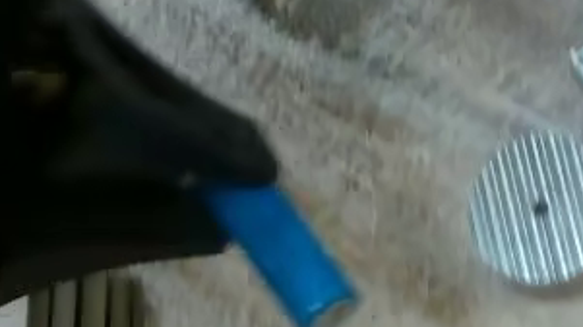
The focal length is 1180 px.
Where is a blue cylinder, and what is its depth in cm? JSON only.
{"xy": [262, 221], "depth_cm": 30.0}
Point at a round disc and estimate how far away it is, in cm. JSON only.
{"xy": [547, 206], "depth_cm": 37.8}
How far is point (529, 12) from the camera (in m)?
0.421
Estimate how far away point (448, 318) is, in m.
0.411
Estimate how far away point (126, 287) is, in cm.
43.1
